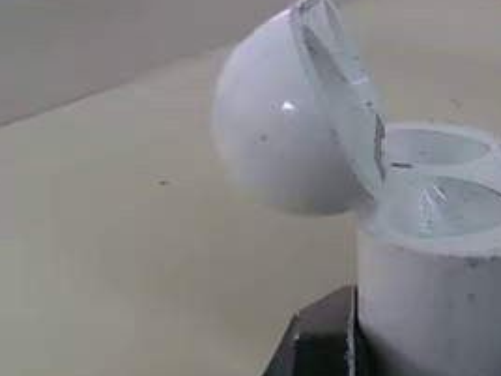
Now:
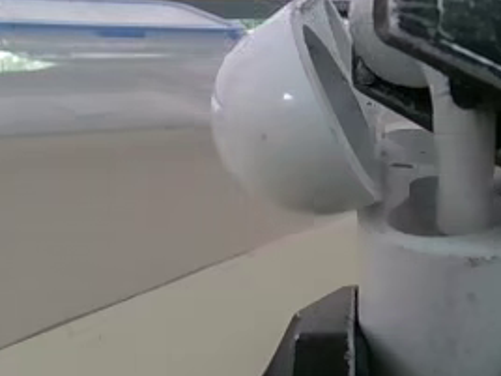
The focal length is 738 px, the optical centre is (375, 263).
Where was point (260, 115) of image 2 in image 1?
moved
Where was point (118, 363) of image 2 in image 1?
[18, 157]
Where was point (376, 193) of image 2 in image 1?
on the gripper
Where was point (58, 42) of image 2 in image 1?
out of view
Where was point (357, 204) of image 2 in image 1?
on the gripper
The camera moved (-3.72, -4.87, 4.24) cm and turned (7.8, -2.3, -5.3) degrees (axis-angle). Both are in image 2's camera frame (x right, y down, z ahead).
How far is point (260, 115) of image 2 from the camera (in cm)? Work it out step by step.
Same point in image 1: it moved, so can't triangulate
Depth by eye ~ 6.5 cm
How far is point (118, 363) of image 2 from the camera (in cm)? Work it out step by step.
Same point in image 1: (18, 157)
Lens distortion: small
With the camera's turn undone = (18, 157) rotated by (-7.8, 2.3, 5.3) degrees = (64, 229)
Disparity in y = 229 - 363 = -134 px
Pixels from centre = 229 - 263 = -34 px
Depth = (focal length * move down - pixels from centre * move ahead) / disparity = (738 * (-4.87) - (-34) * 4.24) / (-134) = (-3594.06 - (-144.16)) / (-134) = -3449.9 / (-134) = 25.7 cm
